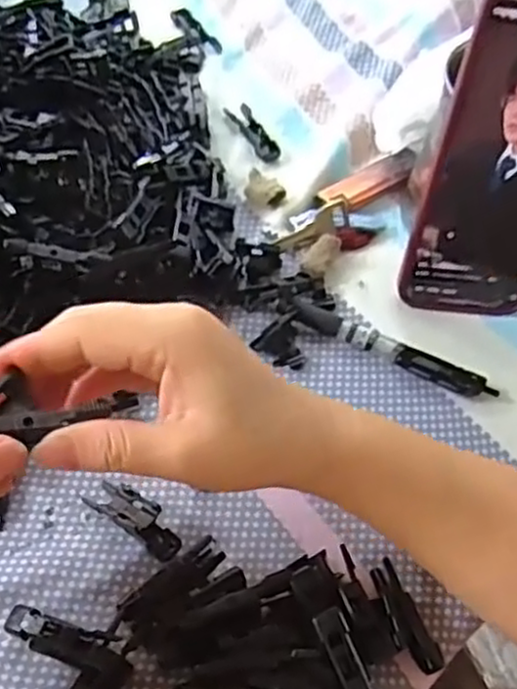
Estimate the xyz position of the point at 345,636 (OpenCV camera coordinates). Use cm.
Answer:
(3.8, 12.5, 28.1)

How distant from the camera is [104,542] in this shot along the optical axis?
31.9cm

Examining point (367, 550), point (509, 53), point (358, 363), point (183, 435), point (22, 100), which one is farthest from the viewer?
point (22, 100)

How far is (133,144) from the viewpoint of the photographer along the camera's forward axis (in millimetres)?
461

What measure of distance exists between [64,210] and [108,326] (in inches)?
7.21

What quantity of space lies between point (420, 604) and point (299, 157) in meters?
0.32

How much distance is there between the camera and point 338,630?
281 millimetres

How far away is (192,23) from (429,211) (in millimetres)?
286

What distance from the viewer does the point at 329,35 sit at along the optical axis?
2.005 ft

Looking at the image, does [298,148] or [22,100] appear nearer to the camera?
[22,100]

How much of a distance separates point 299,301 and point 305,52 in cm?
25.0

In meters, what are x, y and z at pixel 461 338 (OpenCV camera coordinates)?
(0.116, 0.002, 0.428)

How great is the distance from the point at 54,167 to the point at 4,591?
24.2 centimetres

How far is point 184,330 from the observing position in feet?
0.84

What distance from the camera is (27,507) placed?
1.081ft

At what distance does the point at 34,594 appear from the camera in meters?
0.30

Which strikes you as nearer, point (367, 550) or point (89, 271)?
point (367, 550)

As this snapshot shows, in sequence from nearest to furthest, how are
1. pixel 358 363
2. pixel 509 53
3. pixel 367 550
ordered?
1. pixel 367 550
2. pixel 509 53
3. pixel 358 363

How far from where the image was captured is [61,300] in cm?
38.5

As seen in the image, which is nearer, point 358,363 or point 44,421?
point 44,421

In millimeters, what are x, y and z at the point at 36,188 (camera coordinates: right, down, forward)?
(-127, -82, 419)

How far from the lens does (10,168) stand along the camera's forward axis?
1.379 feet

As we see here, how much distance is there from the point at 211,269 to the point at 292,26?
11.04 inches
